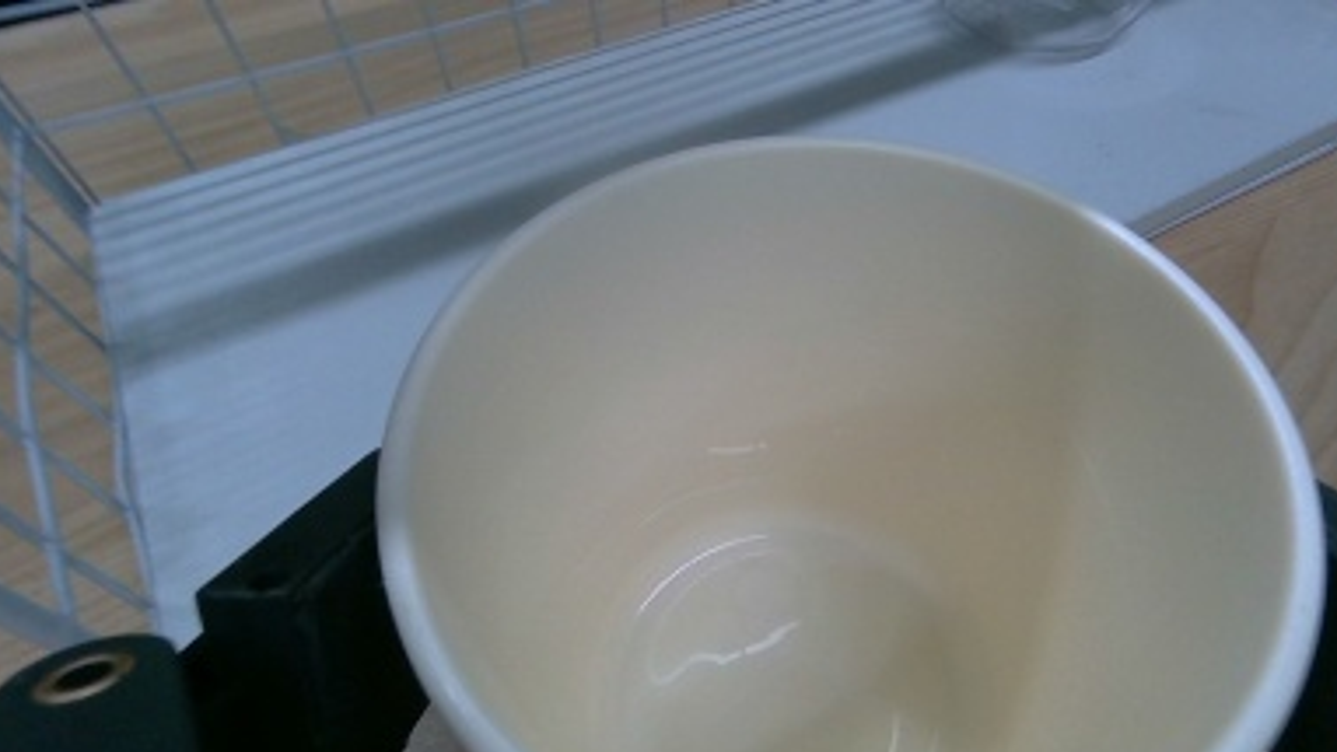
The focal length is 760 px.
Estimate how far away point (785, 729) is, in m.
0.105
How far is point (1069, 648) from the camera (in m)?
0.088
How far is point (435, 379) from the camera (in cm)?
7.2
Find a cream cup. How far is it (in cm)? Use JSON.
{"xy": [831, 526], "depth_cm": 12.5}
